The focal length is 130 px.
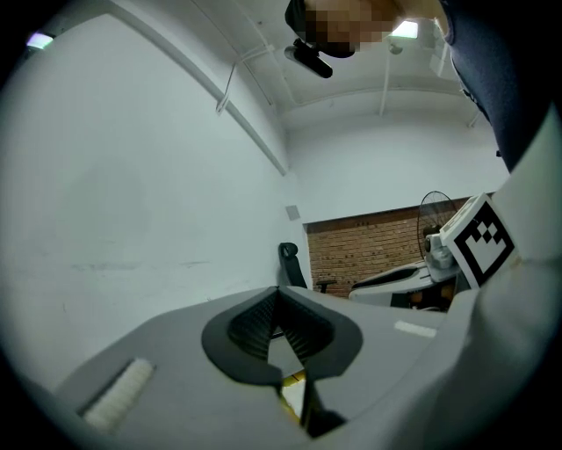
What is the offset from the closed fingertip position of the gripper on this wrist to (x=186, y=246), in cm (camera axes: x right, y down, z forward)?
(-39.3, 3.9, 36.3)

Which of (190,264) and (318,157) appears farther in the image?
(318,157)

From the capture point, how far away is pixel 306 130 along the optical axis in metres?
2.027

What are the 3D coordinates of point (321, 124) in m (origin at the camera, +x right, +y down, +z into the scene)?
(0.717, -1.742, 1.944)

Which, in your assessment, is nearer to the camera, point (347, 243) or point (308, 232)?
point (347, 243)

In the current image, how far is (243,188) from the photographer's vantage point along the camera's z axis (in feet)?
2.999

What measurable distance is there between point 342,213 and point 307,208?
0.486 metres

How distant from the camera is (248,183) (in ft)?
3.248

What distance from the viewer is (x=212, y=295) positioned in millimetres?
545

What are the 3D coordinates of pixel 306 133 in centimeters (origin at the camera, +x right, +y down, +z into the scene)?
(45.4, -157.9, 202.0)

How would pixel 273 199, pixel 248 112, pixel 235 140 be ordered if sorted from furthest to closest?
pixel 273 199 > pixel 248 112 > pixel 235 140

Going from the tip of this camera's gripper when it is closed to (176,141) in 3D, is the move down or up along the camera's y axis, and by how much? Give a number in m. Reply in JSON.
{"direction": "up", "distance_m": 0.420}

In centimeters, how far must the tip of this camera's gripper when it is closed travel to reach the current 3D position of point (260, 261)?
92.7

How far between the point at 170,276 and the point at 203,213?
0.312 meters

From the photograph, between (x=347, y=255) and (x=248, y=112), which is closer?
(x=248, y=112)

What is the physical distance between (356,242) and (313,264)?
69.0 centimetres

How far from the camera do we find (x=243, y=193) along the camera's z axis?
2.991ft

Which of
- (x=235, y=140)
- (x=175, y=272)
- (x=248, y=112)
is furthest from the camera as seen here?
(x=248, y=112)

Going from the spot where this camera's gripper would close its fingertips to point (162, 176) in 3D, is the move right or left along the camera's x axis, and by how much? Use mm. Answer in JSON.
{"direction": "left", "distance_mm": 465}

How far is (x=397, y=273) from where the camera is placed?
0.503ft

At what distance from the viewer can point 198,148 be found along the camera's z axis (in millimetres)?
561

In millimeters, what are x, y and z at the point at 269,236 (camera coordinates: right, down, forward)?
(-105, 117, 1190)

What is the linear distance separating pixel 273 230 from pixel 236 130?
3.088ft

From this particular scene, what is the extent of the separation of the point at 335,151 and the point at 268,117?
109.0 cm

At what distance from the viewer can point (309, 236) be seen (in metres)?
1.941

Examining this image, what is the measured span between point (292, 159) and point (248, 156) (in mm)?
1220

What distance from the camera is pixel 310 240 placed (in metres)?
1.930
